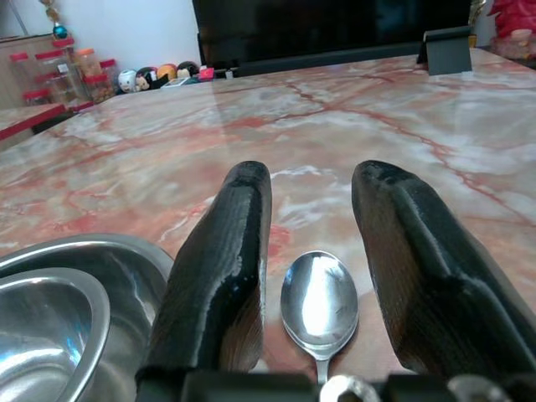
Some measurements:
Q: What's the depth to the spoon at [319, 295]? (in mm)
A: Approx. 173 mm
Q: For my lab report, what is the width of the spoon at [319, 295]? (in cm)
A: Approx. 4.0 cm
